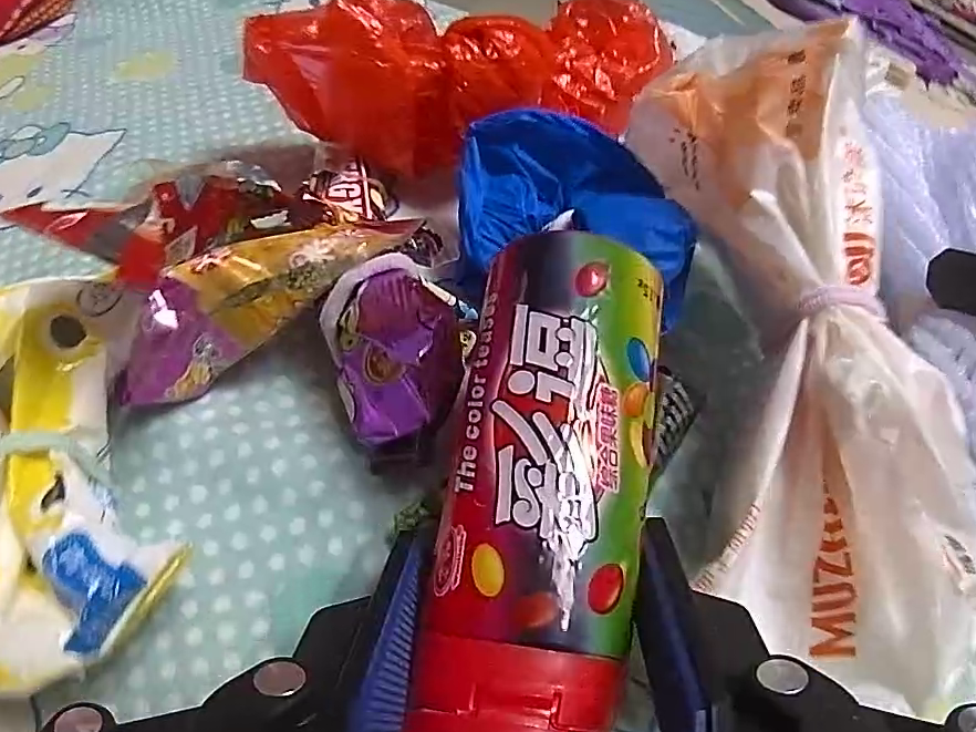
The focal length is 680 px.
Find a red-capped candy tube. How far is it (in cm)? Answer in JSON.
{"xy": [554, 439], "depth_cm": 10.4}
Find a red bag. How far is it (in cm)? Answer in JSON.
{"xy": [435, 72], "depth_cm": 17.6}
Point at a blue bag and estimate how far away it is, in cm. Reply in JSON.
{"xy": [567, 183], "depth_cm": 16.1}
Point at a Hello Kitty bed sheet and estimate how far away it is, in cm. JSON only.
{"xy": [258, 483], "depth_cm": 13.8}
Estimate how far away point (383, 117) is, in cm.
18.0
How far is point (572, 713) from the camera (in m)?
0.09
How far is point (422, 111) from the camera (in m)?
0.18
